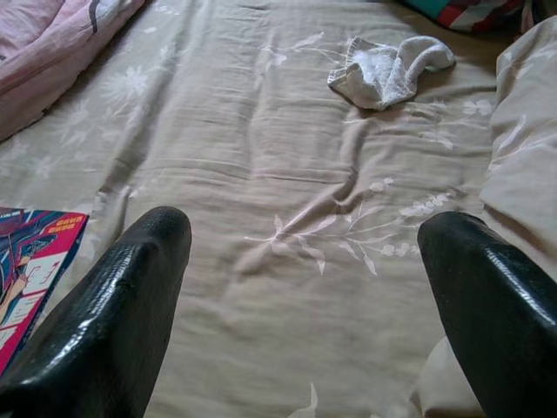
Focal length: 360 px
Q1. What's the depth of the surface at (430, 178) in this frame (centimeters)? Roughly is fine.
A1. Approximately 41 cm.

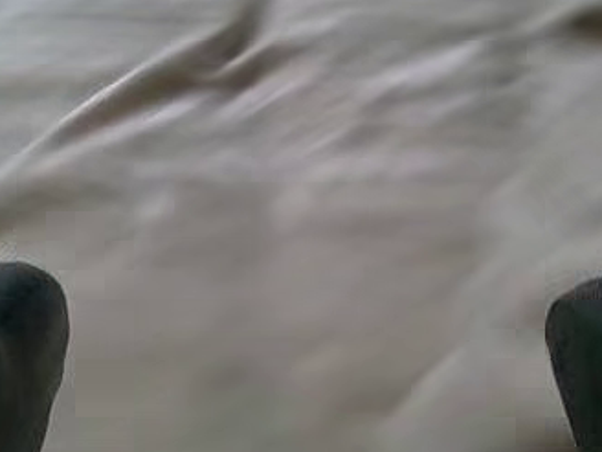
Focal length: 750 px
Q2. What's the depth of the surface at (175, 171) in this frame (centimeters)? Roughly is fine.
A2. Approximately 28 cm.

